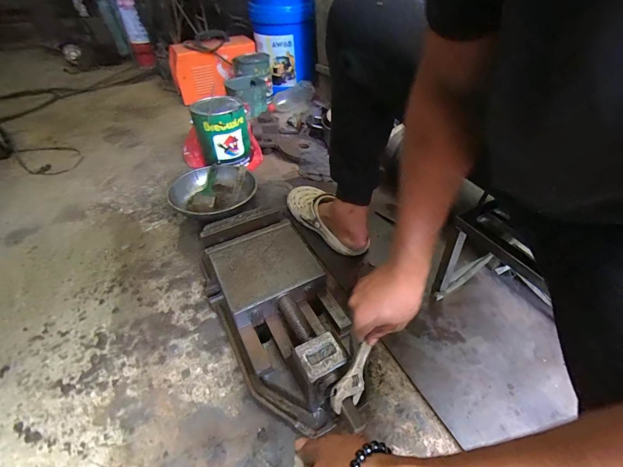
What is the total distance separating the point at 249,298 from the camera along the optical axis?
53.2 cm

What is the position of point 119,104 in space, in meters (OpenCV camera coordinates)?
(-1.152, -0.777, 1.875)

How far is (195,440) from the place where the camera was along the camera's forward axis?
1.590ft

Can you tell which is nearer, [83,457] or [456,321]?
[83,457]

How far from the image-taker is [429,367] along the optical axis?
548mm

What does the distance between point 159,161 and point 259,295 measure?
0.927 meters

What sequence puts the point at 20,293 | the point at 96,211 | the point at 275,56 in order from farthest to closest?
the point at 275,56
the point at 96,211
the point at 20,293

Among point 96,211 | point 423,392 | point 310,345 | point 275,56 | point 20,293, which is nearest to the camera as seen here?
point 310,345

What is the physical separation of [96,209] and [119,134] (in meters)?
0.661

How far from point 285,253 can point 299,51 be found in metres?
1.253

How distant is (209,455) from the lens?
47.0 centimetres

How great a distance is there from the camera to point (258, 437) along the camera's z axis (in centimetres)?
48.4

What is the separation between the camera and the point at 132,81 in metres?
2.265

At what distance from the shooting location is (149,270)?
29.96 inches

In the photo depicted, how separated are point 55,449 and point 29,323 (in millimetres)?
310

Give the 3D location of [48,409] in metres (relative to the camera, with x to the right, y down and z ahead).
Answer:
(-0.449, 0.300, 0.532)

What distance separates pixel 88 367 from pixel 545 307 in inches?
35.33

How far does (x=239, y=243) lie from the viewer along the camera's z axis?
641 millimetres

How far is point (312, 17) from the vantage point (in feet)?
4.672

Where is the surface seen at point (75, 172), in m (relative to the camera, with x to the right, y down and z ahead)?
(-0.925, -0.241, 1.223)

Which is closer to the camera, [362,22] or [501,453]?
[501,453]

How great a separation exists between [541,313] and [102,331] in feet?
2.929

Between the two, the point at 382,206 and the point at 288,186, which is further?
the point at 288,186
